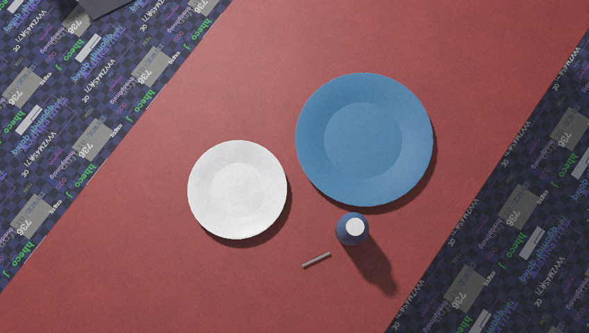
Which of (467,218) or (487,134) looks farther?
(467,218)

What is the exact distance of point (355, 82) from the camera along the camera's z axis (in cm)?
103.8

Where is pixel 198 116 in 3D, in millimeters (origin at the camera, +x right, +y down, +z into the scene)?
(-192, -100, 1051)

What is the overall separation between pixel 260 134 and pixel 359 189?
0.735 ft

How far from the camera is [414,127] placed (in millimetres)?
1022

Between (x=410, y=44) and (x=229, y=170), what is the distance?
448 millimetres

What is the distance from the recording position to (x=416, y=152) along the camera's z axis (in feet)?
3.32

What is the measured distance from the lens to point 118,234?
3.324 ft

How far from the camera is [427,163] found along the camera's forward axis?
3.280ft

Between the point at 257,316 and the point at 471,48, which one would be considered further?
the point at 471,48

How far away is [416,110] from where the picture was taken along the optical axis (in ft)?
3.36

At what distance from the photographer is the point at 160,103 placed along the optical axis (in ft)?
3.47

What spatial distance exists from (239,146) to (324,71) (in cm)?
23.3

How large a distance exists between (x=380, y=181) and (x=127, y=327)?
1.818 ft

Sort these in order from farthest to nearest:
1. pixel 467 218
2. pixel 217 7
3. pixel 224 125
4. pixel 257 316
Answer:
pixel 217 7, pixel 467 218, pixel 224 125, pixel 257 316

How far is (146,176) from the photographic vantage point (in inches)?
40.63

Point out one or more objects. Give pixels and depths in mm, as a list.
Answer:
- plate [364,139]: 1029 mm
- bottle [351,229]: 872 mm

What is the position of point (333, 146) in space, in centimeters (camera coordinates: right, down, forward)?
(7.6, -4.0, 102.8)
